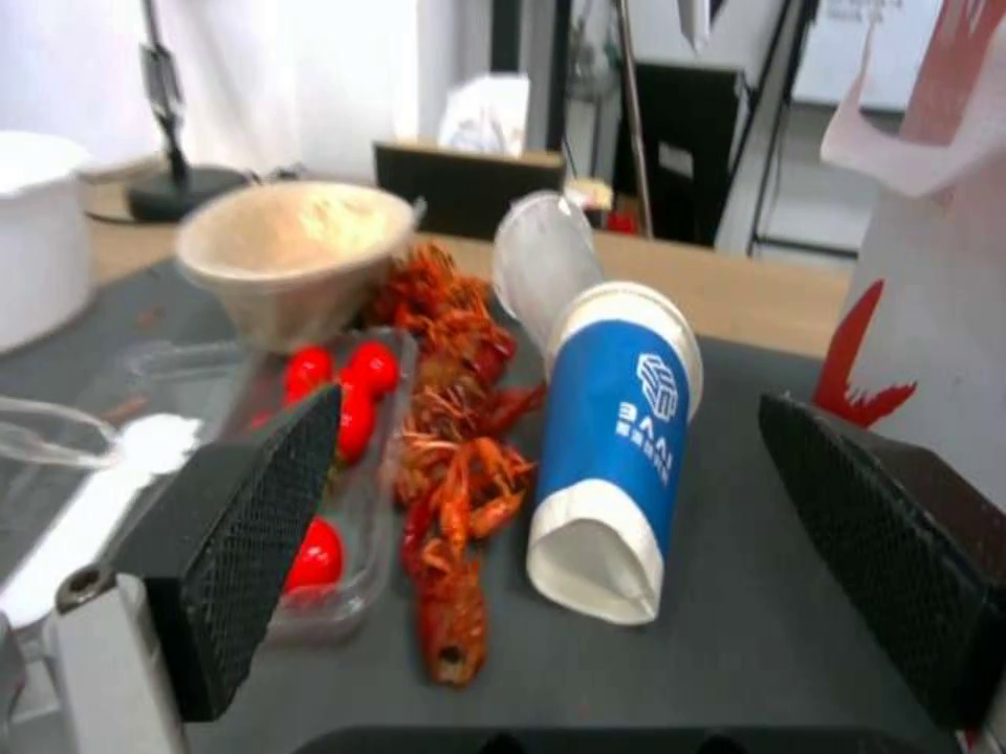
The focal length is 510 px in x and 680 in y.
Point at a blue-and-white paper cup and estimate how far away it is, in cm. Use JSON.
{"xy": [624, 362], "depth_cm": 24.9}
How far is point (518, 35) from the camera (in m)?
0.780
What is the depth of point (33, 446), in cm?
27.4
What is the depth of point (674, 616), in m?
0.237
